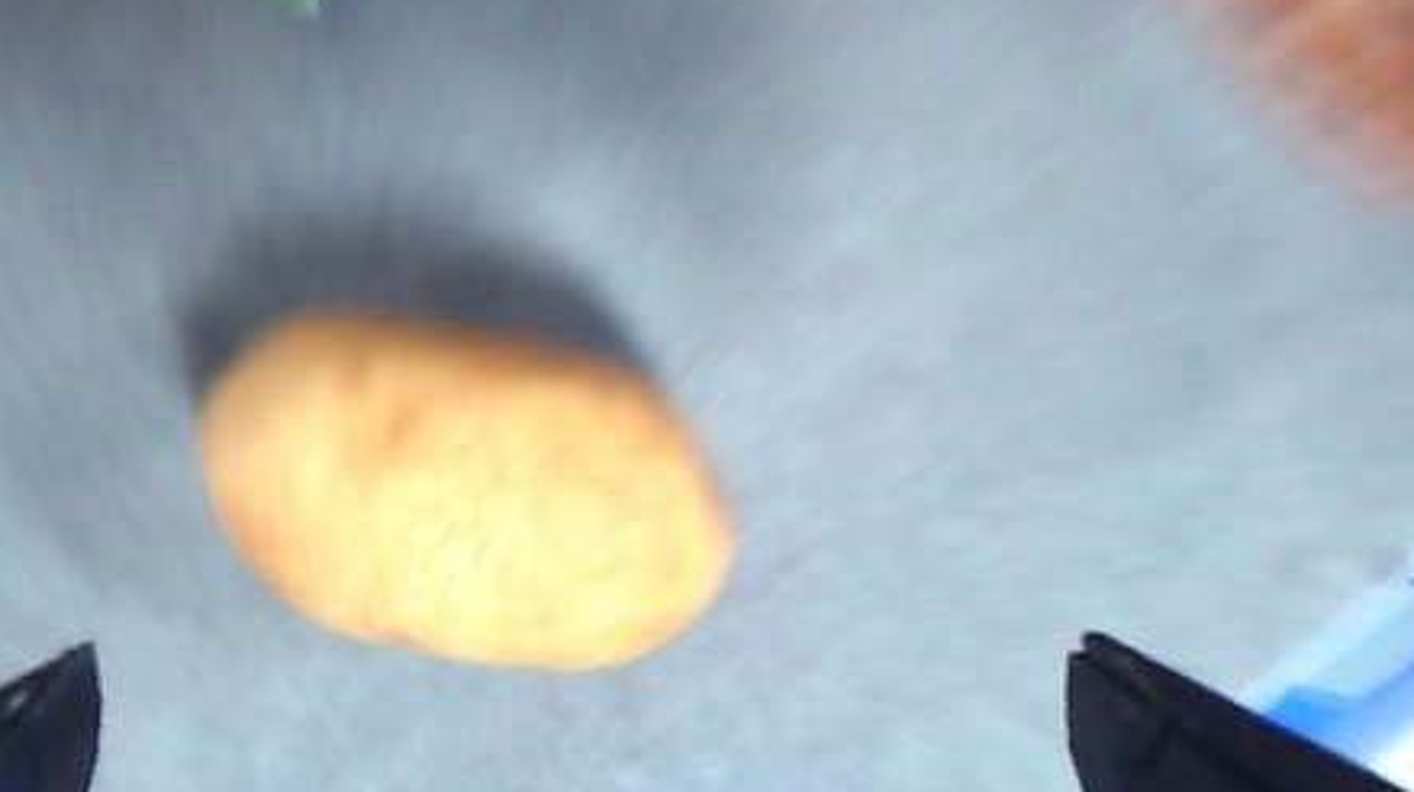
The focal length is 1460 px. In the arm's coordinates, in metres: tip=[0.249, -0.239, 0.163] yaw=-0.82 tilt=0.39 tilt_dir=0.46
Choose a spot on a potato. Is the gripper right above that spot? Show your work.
Potato: at (462, 494)
Spot straight below the gripper: (516, 572)
Gap right in the picture: about -0.009 m
Gap up in the picture: about 0.012 m
Picture right, in the arm's axes = (cos(yaw), sin(yaw)) = (cos(-0.82), sin(-0.82)) = (0.682, -0.731)
Picture up, in the arm's axes = (-sin(yaw), cos(yaw)) = (0.731, 0.682)
Move = gap right * picture right + gap up * picture up = -0.009 * (0.682, -0.731) + 0.012 * (0.731, 0.682) = (0.003, 0.015) m
New position = tip + move = (0.249, -0.239) + (0.003, 0.015) = (0.252, -0.224) m
Distance to move = sqrt(0.003^2 + 0.015^2) = 0.015 m
Lined up (within 0.02 m)? 0.015 < 0.02, so yes
